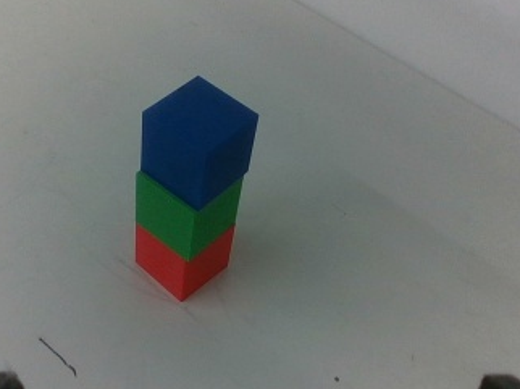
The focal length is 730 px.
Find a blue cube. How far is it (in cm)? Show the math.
Pixel: (199, 125)
Endpoints: (165, 186), (227, 93)
Apparent size = sqrt((227 - 165)^2 + (186 - 93)^2) = 112 px
True size ≈ 6.7 cm
Depth = focal length * true size / apparent size = 730 * 6.7 / 112 = 43.7 cm
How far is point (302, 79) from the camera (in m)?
0.679
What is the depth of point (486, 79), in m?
0.702
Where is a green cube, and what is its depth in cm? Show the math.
Pixel: (184, 226)
Endpoints: (137, 213), (235, 222)
Apparent size = sqrt((235 - 137)^2 + (222 - 213)^2) = 98 px
True size ≈ 6.6 cm
Depth = focal length * true size / apparent size = 730 * 6.6 / 98 = 49.2 cm
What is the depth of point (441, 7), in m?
0.693
